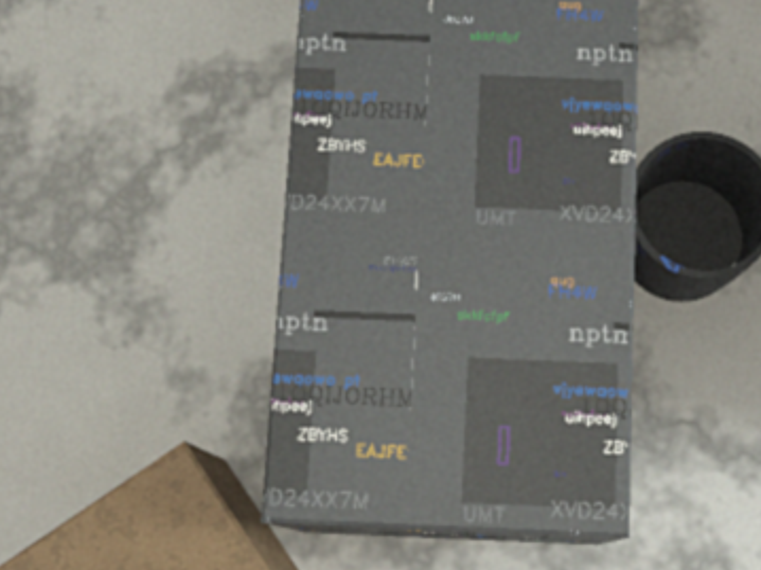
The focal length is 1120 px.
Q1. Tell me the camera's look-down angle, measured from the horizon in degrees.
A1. roughly 75 degrees

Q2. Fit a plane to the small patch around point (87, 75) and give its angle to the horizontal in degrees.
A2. roughly 0 degrees

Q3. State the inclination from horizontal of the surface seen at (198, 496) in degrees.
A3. roughly 1 degree

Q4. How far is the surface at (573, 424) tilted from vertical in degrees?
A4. roughly 90 degrees

